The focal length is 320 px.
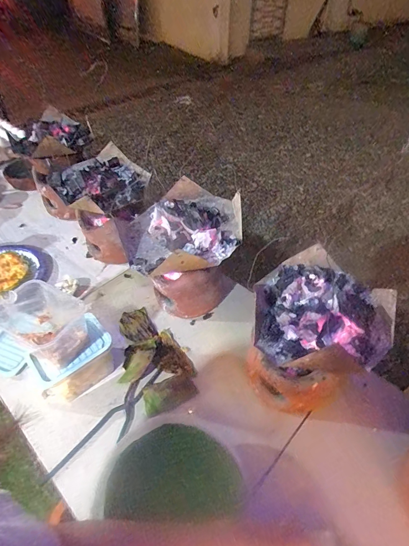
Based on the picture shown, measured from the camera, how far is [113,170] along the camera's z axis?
2.765 feet

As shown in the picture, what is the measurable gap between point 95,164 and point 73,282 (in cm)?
32.1

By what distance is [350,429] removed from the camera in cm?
61.9

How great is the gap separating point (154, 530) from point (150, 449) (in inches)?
6.04

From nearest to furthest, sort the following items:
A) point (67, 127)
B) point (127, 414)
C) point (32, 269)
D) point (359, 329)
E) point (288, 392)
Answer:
point (359, 329), point (288, 392), point (127, 414), point (32, 269), point (67, 127)

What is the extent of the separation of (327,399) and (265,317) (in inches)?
9.98

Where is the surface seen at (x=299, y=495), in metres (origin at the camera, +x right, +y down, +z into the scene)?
(0.167, 0.391, 0.559)

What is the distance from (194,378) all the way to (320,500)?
1.037 ft

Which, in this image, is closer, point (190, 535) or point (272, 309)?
point (190, 535)

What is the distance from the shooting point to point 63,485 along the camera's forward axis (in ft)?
1.865

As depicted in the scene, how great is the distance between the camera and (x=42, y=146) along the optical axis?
0.903 metres

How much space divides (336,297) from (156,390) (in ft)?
1.345

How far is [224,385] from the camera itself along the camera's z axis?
2.307 feet

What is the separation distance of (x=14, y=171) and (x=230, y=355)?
1.090 m

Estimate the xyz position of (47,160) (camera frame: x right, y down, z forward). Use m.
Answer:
(-0.461, -0.332, 0.934)

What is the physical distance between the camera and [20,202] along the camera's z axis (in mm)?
1144

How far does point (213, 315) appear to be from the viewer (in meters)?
0.823

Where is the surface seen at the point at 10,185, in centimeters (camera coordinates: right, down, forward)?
(-76.4, -34.6, 124.8)

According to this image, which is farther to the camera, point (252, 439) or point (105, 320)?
point (105, 320)

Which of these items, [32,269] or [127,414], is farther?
[32,269]

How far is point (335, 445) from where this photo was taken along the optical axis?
60.7 centimetres

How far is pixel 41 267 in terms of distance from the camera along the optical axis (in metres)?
0.910

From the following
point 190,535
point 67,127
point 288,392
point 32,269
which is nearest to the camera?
point 190,535
